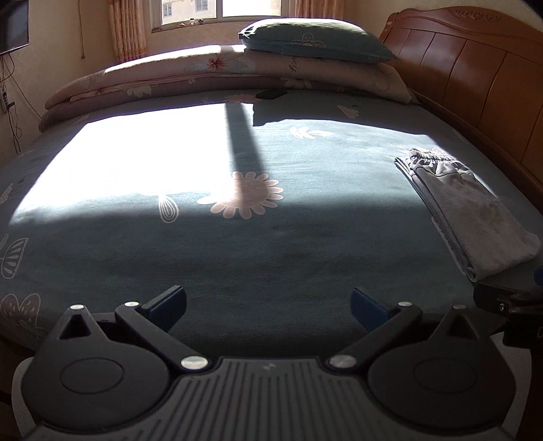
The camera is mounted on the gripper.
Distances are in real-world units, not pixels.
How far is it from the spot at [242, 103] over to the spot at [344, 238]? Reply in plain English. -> The distance separating the spot at [242, 103] and the spot at [344, 238] is roughly 67.4 centimeters.
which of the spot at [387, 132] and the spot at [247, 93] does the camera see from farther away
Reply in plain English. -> Comparing the spot at [247, 93] and the spot at [387, 132], the more distant object is the spot at [247, 93].
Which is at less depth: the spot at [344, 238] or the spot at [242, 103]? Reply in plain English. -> The spot at [344, 238] and the spot at [242, 103] differ in depth, and the closer of them is the spot at [344, 238].
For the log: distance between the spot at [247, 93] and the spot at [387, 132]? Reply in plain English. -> The straight-line distance between the spot at [247, 93] and the spot at [387, 132] is 57.2 centimeters.
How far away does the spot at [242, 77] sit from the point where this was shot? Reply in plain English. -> Looking through the camera, the spot at [242, 77] is about 93.7 centimeters away.
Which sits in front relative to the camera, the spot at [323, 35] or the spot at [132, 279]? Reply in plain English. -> From the camera's viewpoint, the closer of the spot at [323, 35] and the spot at [132, 279] is the spot at [132, 279].
